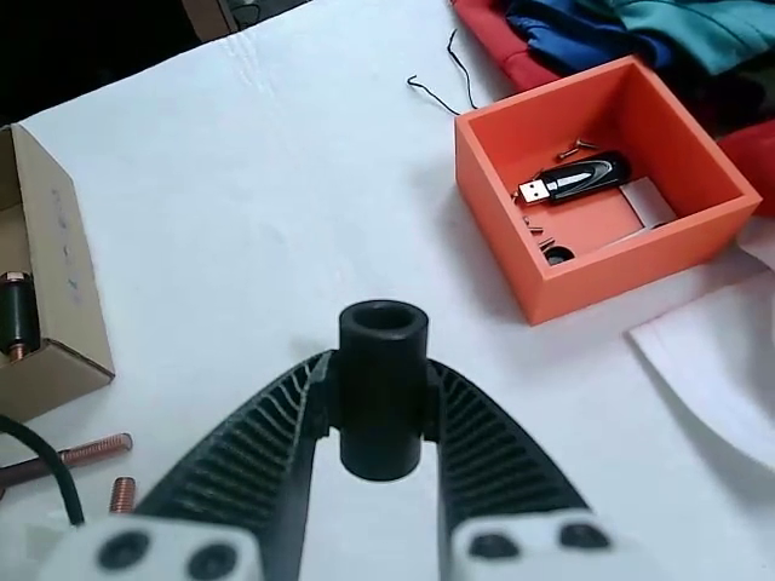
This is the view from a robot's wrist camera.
[request] A scan reads the image's pixels row by row starting from the bottom. Which does it reach first, the single sleeve located at (384, 345) or the USB stick located at (575, 180)?
[1] the single sleeve
[2] the USB stick
[reply] [1] the single sleeve
[request] Suppose the orange tray located at (630, 254) and the USB stick located at (575, 180) traded containers that were each made to measure. Which would end up not fitting, the USB stick located at (575, 180) or the orange tray located at (630, 254)?
[1] the USB stick
[2] the orange tray
[reply] [2] the orange tray
[request] Which of the USB stick located at (575, 180) or the single sleeve located at (384, 345) would a right-to-left scan of the image pass over first?
[1] the USB stick
[2] the single sleeve
[reply] [1] the USB stick
[request] Adding atmospheric haze in post, where far objects fade toward gray, which of the single sleeve located at (384, 345) or the USB stick located at (575, 180) would fade more toward gray?
[1] the USB stick
[2] the single sleeve
[reply] [1] the USB stick
[request] A hand sweeping in sideways from the right side of the frame would come level with which one first, the single sleeve located at (384, 345) or the USB stick located at (575, 180)?
[1] the single sleeve
[2] the USB stick
[reply] [2] the USB stick
[request] Lit by the same flash from equal distance, which of the USB stick located at (575, 180) or the orange tray located at (630, 254) would block less of the light?
[1] the USB stick
[2] the orange tray
[reply] [1] the USB stick
